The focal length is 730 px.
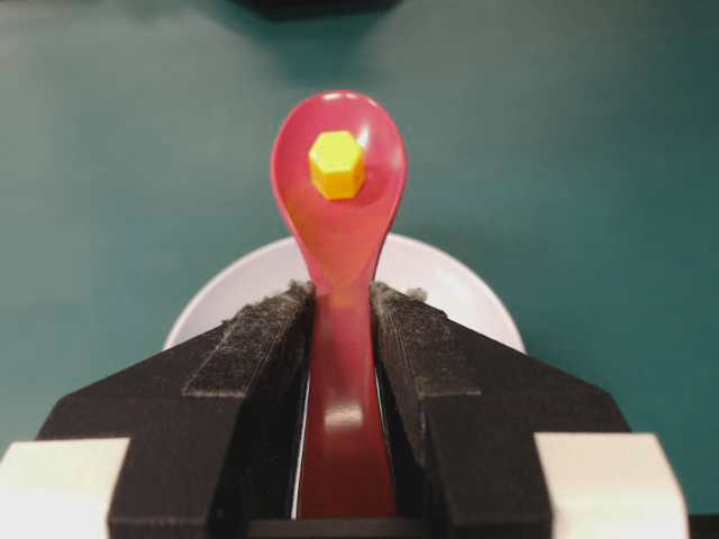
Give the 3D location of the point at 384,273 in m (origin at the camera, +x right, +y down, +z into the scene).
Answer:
(0.015, -0.003, 0.370)

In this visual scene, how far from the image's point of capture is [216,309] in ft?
1.139

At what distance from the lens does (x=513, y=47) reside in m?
0.531

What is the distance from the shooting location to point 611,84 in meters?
0.501

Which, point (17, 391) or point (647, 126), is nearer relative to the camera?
point (17, 391)

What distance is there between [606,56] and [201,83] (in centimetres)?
29.1

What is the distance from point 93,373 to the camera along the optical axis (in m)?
0.389

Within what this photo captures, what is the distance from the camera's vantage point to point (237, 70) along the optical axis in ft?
1.762

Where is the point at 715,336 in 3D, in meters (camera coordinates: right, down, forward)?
(0.186, 0.029, 0.377)

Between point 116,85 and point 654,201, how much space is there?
380 mm

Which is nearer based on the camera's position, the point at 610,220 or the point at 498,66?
the point at 610,220

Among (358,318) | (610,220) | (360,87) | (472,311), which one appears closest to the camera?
(358,318)

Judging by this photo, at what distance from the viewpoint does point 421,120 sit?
49.1 cm

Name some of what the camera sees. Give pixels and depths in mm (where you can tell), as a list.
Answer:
- bowl [461, 285]: 351 mm
- block [337, 164]
- spoon [339, 224]

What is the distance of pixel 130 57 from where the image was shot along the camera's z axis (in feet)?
1.823

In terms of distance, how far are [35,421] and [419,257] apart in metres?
0.213

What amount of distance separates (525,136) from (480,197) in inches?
2.45

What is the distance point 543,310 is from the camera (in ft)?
1.292
